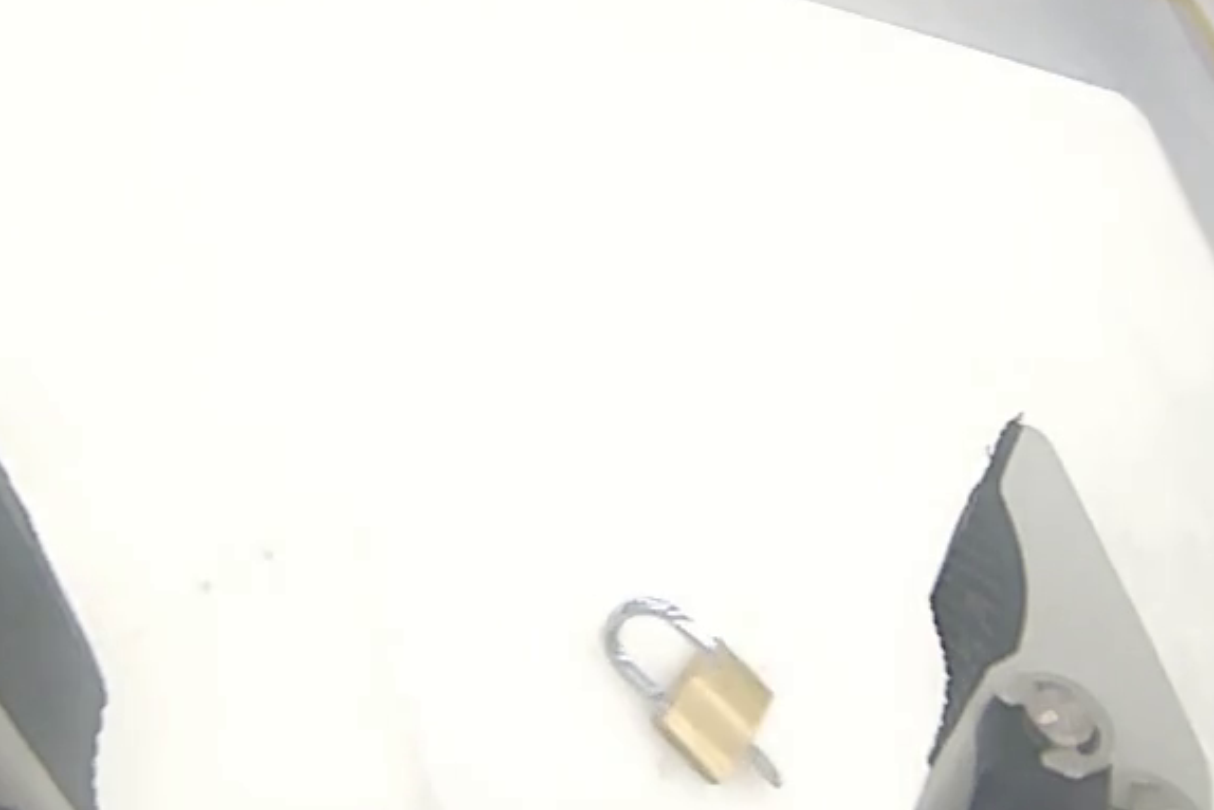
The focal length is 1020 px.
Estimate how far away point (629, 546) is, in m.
0.410
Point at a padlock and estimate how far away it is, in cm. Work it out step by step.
Location: (711, 713)
Edges: (614, 610), (780, 776)
Size in the image = sqrt((780 - 614)^2 + (776 - 610)^2) = 235 px
Physical size: about 9.3 cm
Depth = focal length * physical size / size in the image = 1020 * 9.3 / 235 = 40.4 cm
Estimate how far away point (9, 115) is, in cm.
35.9
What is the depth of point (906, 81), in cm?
66.9
